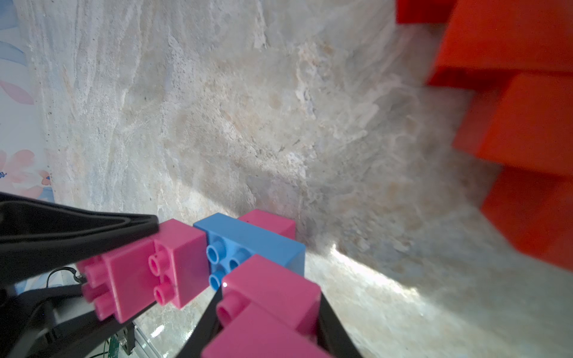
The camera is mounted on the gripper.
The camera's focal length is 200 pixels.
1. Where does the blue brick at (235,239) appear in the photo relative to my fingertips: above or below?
Above
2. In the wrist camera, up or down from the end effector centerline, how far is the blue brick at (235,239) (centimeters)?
1.8 centimeters up
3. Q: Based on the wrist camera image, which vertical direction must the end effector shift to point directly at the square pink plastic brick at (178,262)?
Up
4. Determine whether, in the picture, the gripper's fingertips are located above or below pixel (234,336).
Above
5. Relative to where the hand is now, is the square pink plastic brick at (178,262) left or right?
Left
